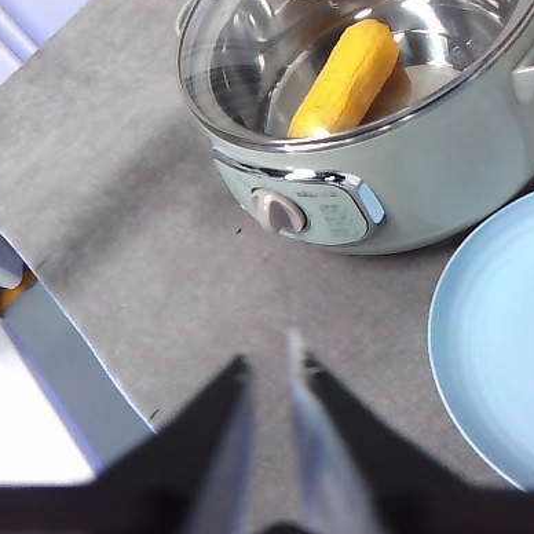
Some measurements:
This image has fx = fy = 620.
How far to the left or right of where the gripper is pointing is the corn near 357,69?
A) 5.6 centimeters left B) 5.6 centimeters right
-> B
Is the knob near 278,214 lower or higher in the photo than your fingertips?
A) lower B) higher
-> B
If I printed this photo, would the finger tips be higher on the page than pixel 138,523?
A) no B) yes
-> B
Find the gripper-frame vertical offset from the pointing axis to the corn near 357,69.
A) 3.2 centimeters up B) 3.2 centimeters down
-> A
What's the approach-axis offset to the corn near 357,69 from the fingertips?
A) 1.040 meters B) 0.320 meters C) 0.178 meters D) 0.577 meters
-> B
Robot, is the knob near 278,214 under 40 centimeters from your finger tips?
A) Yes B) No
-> A
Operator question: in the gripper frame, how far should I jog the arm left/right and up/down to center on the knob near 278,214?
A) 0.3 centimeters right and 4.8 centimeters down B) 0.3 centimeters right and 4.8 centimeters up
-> A
